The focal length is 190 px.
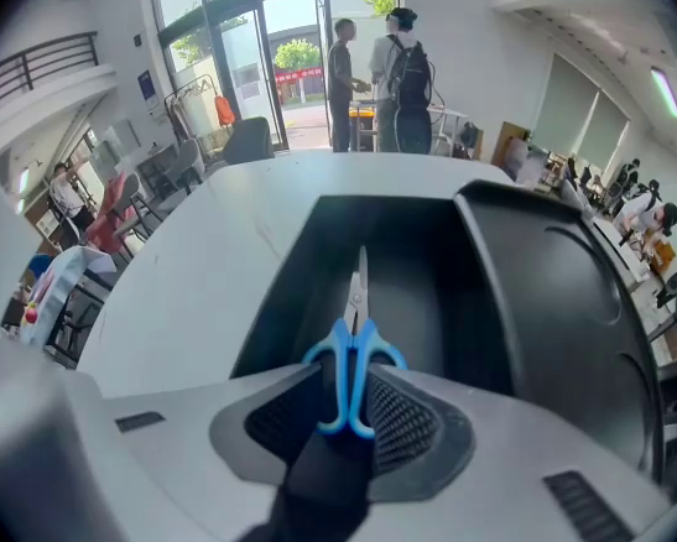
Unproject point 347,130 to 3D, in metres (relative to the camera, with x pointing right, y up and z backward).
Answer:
(0.074, 1.474, -1.682)

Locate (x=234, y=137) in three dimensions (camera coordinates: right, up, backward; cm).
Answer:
(-61.2, 76.9, -87.7)

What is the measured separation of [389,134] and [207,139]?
3070 millimetres

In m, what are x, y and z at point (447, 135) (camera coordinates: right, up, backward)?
(1.313, 1.677, -1.771)

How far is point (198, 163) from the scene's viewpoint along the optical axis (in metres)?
1.131

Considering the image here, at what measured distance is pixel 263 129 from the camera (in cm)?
80.4

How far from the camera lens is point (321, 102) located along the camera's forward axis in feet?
7.421

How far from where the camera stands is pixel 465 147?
209.7 centimetres

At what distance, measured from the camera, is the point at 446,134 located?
1768 millimetres

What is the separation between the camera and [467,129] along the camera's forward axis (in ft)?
6.316

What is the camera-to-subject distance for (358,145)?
6.896ft

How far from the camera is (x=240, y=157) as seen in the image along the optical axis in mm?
931

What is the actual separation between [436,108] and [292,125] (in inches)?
86.20

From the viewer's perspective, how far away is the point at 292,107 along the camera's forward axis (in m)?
2.297

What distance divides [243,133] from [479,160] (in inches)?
138.52
